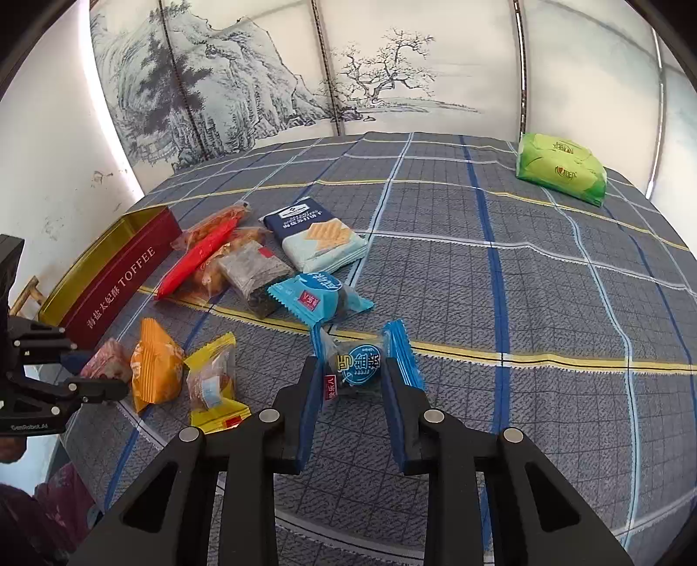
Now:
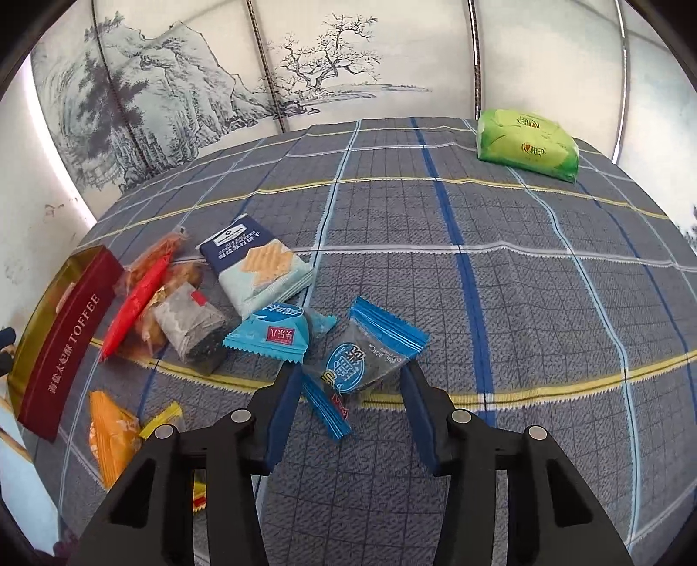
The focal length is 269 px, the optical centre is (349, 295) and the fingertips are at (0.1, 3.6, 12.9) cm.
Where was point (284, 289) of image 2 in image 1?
[341, 256]
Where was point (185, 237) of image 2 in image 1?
[249, 209]
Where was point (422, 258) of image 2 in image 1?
[459, 247]
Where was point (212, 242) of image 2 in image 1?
[277, 215]
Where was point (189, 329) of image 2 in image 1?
[255, 274]
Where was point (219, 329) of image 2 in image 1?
[283, 277]
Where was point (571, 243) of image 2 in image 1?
[589, 254]
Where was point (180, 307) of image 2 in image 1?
[247, 257]
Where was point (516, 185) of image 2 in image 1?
[547, 203]
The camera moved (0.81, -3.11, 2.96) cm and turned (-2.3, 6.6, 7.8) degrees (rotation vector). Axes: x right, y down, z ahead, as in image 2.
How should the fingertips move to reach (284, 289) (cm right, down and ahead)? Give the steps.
Same point in image 1: (341, 256)
Lens distortion: small
With the camera's turn undone = (341, 256) rotated by (2.3, -6.6, -7.8) degrees = (304, 248)
Parallax in y = 248 - 289 = -41 px
Pixels from centre = 248 - 295 = -47 px
Depth = (focal length · move down - pixels from centre · move ahead) / parallax = (269 · (-3.11) - (-47) · 2.96) / (-41) = (-836.59 - (-139.12)) / (-41) = -697.47 / (-41) = 17.0 cm
Right of the camera = (x - centre x) · depth / focal length = (284 - 349) · 17.0 / 269 = -4.1 cm
Down from the camera = (y - centre y) · depth / focal length = (289 - 295) · 17.0 / 269 = -0.4 cm
From the fingertips = (right, down, depth) - fingertips = (-4.1, -0.4, 17.0) - (0.1, 3.6, 12.9) = (-4.2, -4.0, 4.1) cm
Between the fingers? no
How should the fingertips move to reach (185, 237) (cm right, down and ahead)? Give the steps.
Same point in image 1: (249, 209)
Lens distortion: too large to triangulate
Depth by eye ≈ 23.7 cm
Right of the camera ≈ -17.1 cm
Down from the camera ≈ -6.1 cm
From the fingertips = (right, down, depth) - fingertips = (-17.1, -6.1, 23.7) - (0.1, 3.6, 12.9) = (-17.2, -9.7, 10.8) cm
Between the fingers? no
